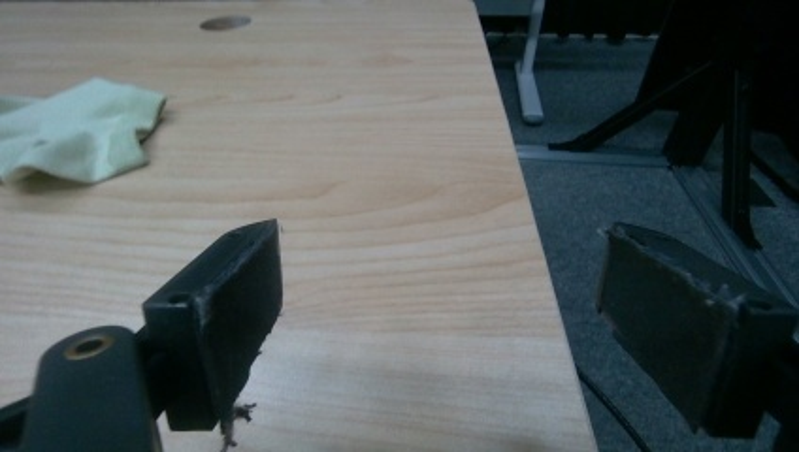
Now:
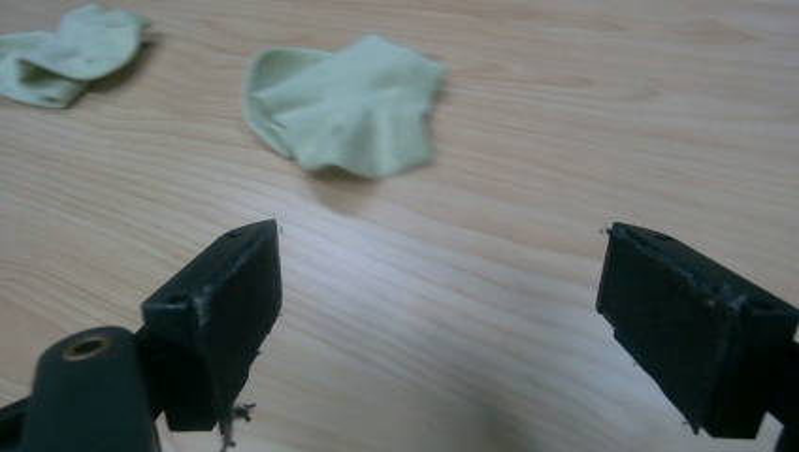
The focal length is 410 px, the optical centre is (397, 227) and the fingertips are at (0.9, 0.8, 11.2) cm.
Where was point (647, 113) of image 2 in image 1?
[332, 109]
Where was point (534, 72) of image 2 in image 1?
[251, 96]
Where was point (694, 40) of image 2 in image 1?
[373, 65]
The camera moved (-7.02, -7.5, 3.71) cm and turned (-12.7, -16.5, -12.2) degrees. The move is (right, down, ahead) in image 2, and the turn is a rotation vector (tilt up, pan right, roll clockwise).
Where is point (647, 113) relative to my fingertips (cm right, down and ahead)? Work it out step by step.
Same point in image 1: (332, 109)
Lens distortion: small
Corrected for the turn = (332, 109) rotated by (12.7, 16.5, 12.2) degrees = (490, 2)
Disparity in x = 490 - 647 = -157 px
Pixels from centre = 490 - 397 = 93 px
Depth = (focal length * move right - pixels from centre * move ahead) / disparity = (410 * (-7.02) - 93 * 3.71) / (-157) = (-2878.2 - 345.03) / (-157) = -3223.23 / (-157) = 20.5 cm
Right of the camera = (x - centre x) * depth / focal length = (647 - 397) * 20.5 / 410 = 12.5 cm
Down from the camera = (y - centre y) * depth / focal length = (113 - 227) * 20.5 / 410 = -5.7 cm
Offset = (right, down, depth) - fingertips = (12.5, -5.7, 20.5) - (0.9, 0.8, 11.2) = (11.6, -6.5, 9.3) cm
Would closing now pinch that exact spot? no
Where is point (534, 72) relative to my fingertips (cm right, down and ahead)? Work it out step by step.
Same point in image 1: (251, 96)
Lens distortion: small
Corrected for the turn = (251, 96) rotated by (12.7, 16.5, 12.2) degrees = (408, -21)
Disparity in x = 408 - 534 = -126 px
Pixels from centre = 408 - 397 = 11 px
Depth = (focal length * move right - pixels from centre * move ahead) / disparity = (410 * (-7.02) - 11 * 3.71) / (-126) = (-2878.2 - 40.81) / (-126) = -2919.01 / (-126) = 23.2 cm
Right of the camera = (x - centre x) * depth / focal length = (534 - 397) * 23.2 / 410 = 7.8 cm
Down from the camera = (y - centre y) * depth / focal length = (72 - 227) * 23.2 / 410 = -8.8 cm
Offset = (right, down, depth) - fingertips = (7.8, -8.8, 23.2) - (0.9, 0.8, 11.2) = (6.9, -9.6, 12.0) cm
Would closing now pinch that exact spot? no
